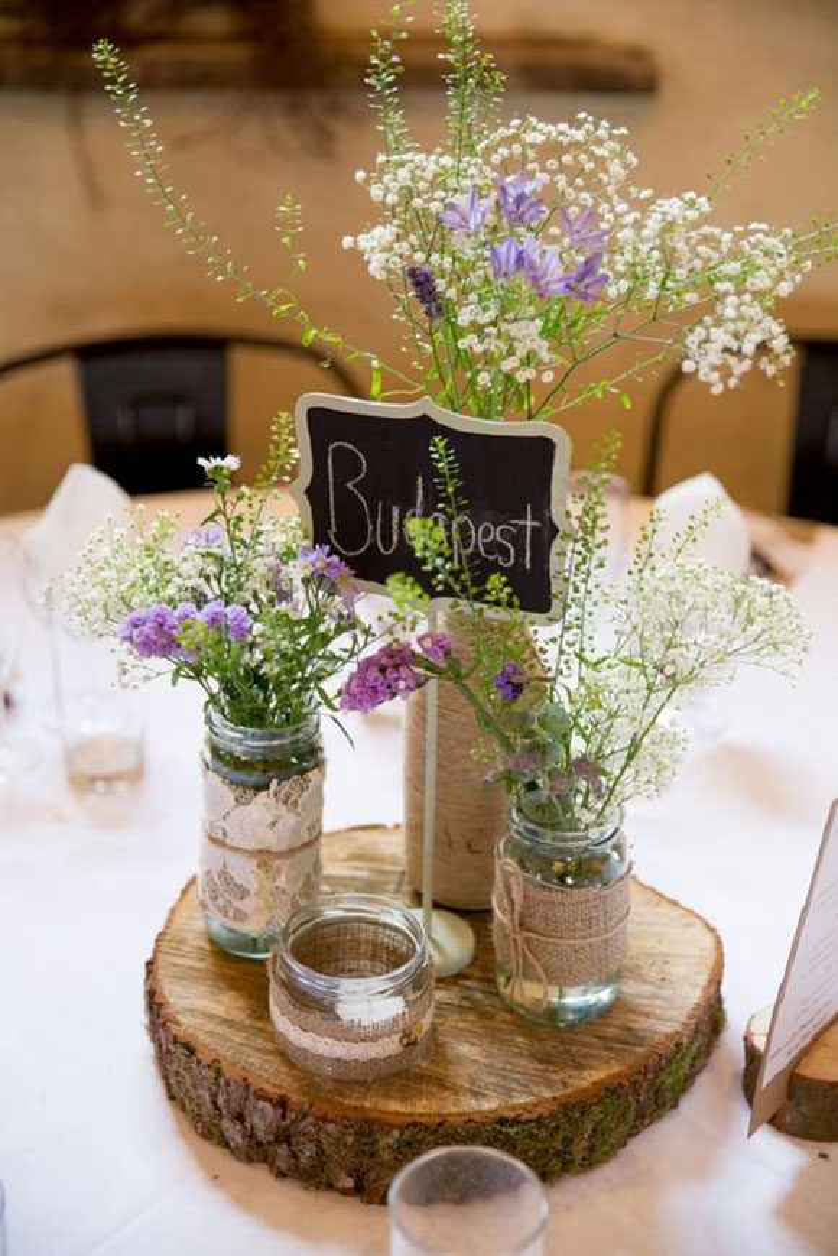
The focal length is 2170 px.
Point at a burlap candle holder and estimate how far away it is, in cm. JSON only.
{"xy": [353, 987], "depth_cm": 115.8}
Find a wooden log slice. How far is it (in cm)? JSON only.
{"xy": [463, 1063], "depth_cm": 120.0}
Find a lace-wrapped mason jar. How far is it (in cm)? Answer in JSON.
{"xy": [259, 831], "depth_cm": 123.7}
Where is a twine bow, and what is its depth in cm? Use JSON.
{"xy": [533, 938], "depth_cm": 120.8}
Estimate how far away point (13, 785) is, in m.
1.521
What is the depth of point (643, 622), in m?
1.175
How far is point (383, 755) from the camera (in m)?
1.573
